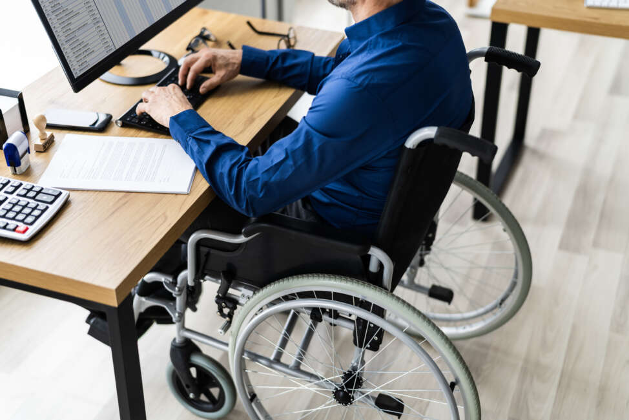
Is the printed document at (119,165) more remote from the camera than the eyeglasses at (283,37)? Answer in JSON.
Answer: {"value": false}
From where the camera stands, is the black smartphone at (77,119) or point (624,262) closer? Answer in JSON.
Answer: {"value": "black smartphone at (77,119)"}
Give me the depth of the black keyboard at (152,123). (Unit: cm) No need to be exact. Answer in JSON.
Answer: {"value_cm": 224}
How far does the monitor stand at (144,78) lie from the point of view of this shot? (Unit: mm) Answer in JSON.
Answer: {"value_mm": 2416}
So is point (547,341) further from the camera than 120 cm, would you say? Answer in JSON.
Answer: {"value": true}
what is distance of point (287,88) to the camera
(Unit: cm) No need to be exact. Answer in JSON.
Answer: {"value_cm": 243}
